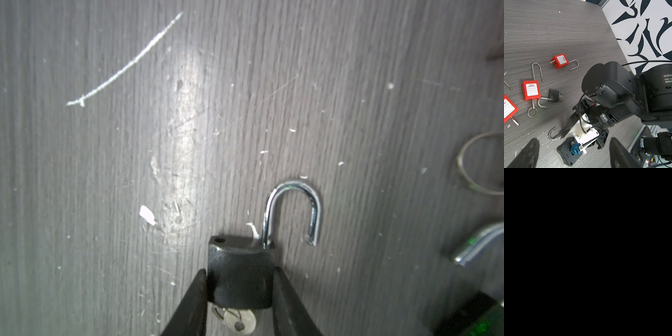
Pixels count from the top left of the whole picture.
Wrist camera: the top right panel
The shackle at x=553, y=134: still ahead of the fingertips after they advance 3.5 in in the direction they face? yes
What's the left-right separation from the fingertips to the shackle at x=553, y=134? 0.050 m left
